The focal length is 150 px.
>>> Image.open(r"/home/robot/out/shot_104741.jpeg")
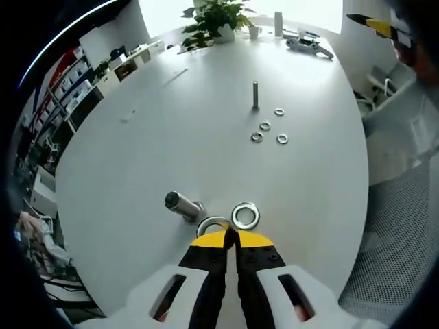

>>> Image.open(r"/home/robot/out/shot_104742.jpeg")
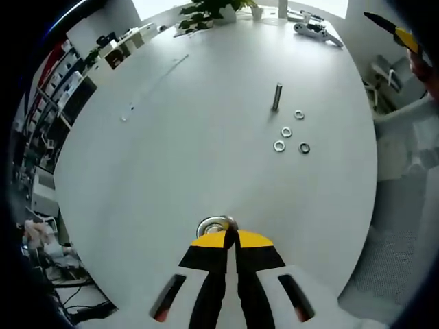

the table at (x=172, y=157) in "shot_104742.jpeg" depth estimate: 23.0 cm.
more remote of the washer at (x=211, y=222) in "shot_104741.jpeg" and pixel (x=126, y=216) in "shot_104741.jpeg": Pixel (x=126, y=216) in "shot_104741.jpeg".
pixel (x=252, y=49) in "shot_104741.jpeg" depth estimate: 48.0 cm.
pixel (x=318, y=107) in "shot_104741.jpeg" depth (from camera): 25.4 cm.
